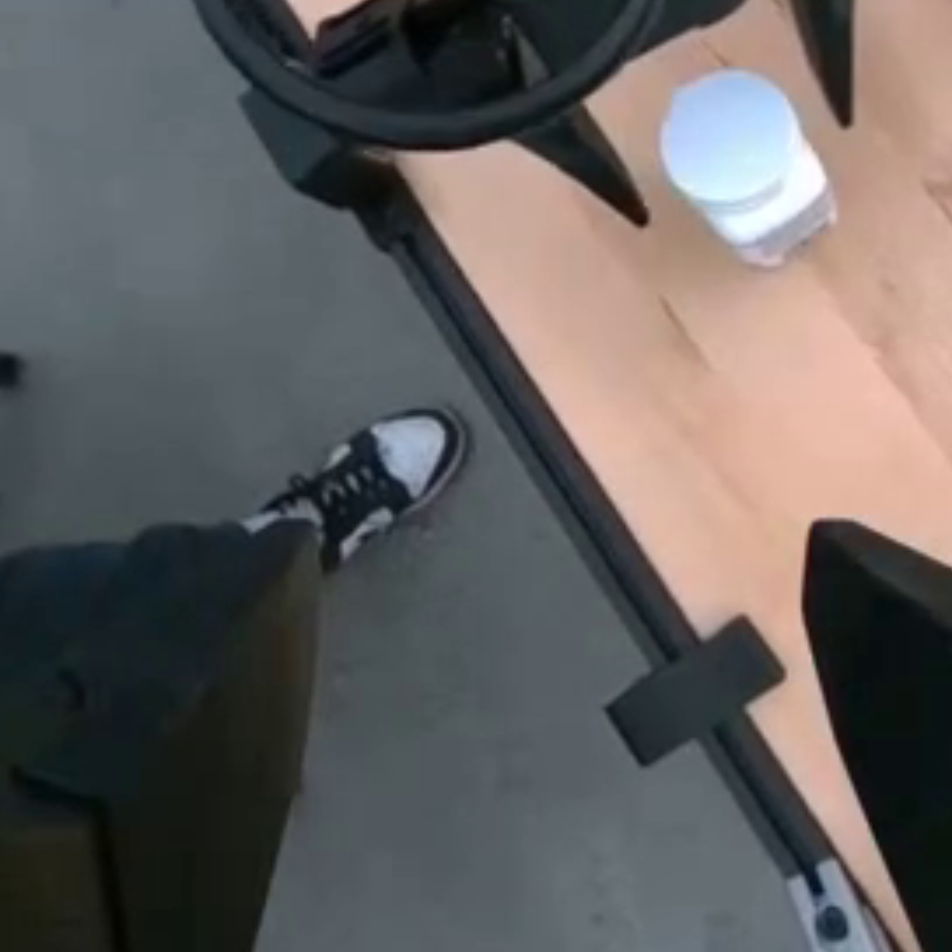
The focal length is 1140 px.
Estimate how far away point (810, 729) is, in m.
0.382
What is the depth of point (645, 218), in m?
0.352
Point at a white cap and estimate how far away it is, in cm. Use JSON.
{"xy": [729, 127], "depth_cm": 32.2}
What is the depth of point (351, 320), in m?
1.399
